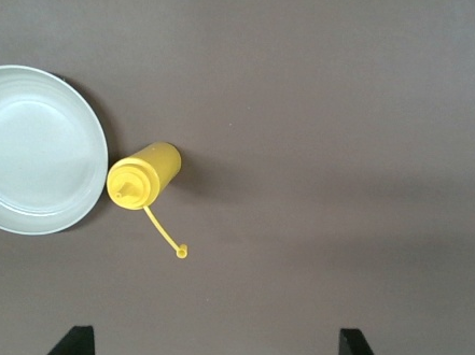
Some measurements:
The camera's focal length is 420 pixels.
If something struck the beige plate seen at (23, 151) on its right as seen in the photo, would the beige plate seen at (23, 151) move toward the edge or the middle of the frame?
the edge
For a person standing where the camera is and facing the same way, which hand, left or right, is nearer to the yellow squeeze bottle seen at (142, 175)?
left
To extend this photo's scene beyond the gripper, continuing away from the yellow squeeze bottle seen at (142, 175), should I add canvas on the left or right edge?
right
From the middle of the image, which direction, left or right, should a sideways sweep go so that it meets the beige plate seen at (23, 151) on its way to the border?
left
